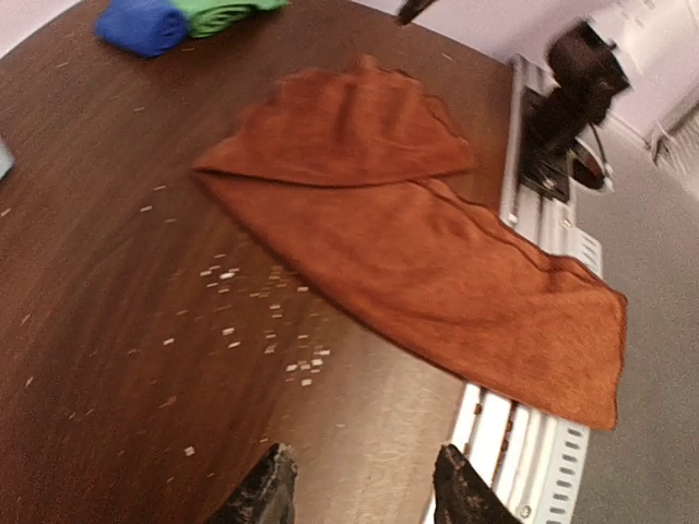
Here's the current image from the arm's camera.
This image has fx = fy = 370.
### If the blue towel at (146, 27) had to be moved to sit on the centre marker, should it go right or left?
[A] right
[B] left
[A] right

### Turned upside down by a half turn, would the image show the green towel at (210, 16) in its left half?
[A] yes
[B] no
[B] no

